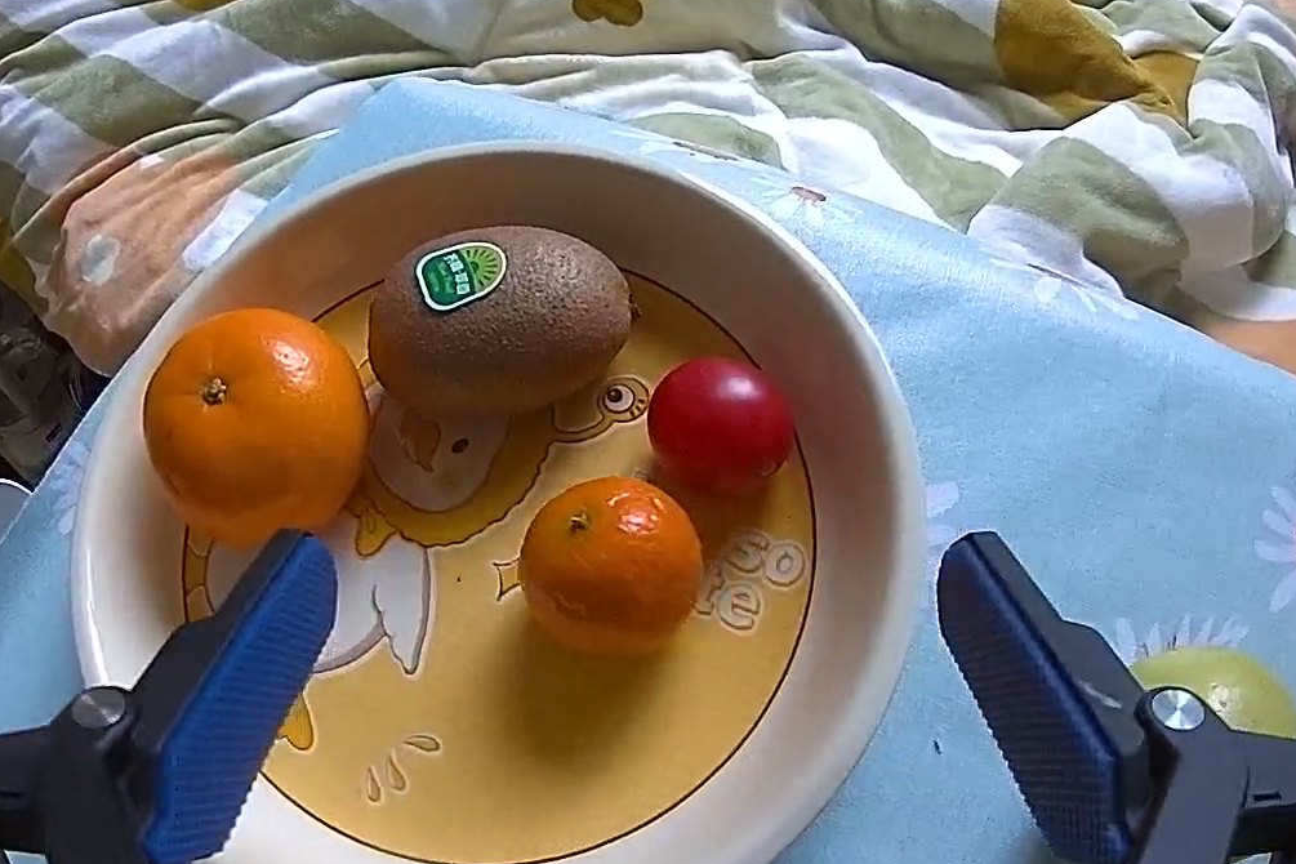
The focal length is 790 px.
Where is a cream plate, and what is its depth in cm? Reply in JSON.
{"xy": [872, 477], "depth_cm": 15.8}
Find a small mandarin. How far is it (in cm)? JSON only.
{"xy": [610, 561], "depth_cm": 14.5}
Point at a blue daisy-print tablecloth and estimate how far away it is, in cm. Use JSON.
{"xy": [1144, 453], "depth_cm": 18.3}
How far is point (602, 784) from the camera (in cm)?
14.8
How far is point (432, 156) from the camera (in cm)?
21.3
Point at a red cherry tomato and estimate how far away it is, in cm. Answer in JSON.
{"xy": [718, 424], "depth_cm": 16.8}
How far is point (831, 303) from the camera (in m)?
0.18
